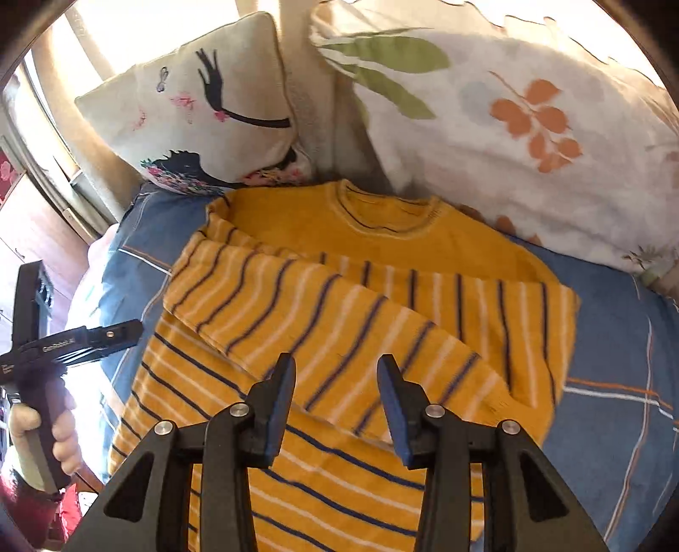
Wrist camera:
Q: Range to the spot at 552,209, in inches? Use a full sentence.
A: Looking through the camera, the spot at 552,209 is about 7.2 in away.
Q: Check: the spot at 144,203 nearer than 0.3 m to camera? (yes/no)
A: no
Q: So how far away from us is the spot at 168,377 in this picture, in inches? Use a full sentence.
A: From the viewpoint of this photo, the spot at 168,377 is 9.4 in away.
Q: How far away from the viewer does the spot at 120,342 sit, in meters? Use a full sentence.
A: The spot at 120,342 appears at a camera distance of 0.182 m.
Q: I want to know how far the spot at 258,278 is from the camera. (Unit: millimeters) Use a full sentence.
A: The estimated depth of the spot at 258,278 from the camera is 248 mm.
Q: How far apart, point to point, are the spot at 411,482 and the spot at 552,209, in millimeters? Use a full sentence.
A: The distance separating the spot at 411,482 and the spot at 552,209 is roughly 277 mm.
